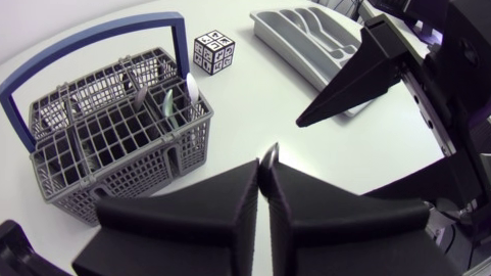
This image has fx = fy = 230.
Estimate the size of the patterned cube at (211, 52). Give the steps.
Real size ≈ 8.2 cm
Edge pixels: (200, 67), (225, 36)
Size in the image = √((225 - 200)² + (67 - 36)²) = 40 px
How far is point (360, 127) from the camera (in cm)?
46.9
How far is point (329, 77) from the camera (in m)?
0.546
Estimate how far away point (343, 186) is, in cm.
36.4
